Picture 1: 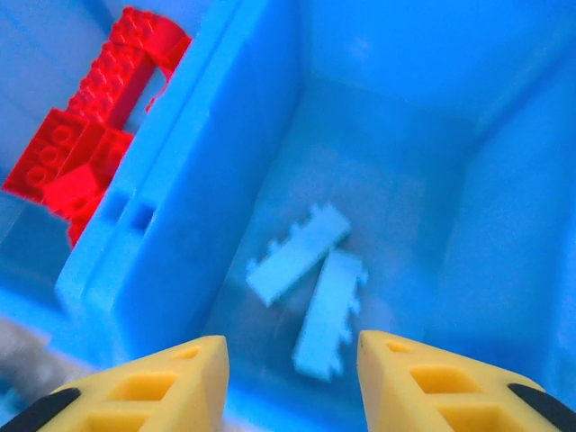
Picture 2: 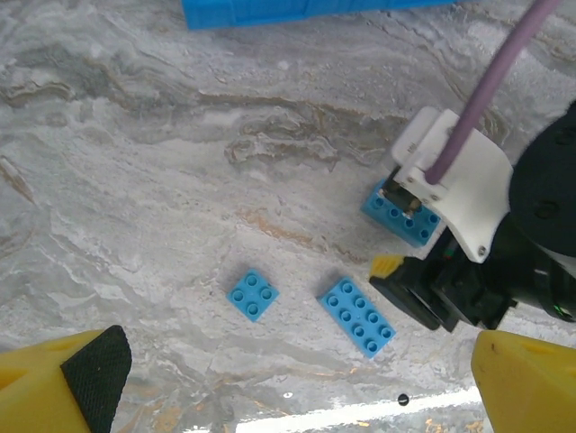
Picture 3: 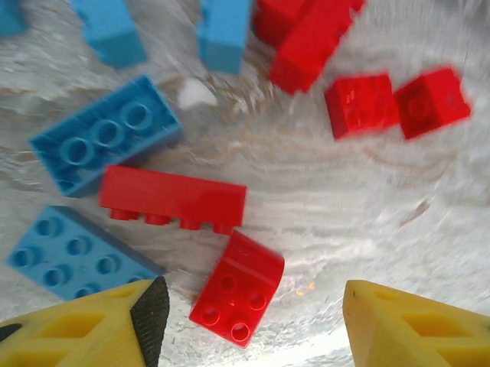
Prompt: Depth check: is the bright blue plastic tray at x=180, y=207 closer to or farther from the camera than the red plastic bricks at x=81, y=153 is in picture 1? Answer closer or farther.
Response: Closer.

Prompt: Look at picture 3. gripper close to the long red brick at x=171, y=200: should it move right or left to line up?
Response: Left.

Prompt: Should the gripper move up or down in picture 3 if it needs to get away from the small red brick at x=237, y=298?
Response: Up.

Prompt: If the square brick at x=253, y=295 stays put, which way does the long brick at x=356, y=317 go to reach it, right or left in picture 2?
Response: Left.

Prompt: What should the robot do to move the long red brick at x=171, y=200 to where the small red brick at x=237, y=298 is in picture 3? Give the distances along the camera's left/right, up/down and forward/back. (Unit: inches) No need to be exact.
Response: 1 in right; 2 in down; 0 in forward.

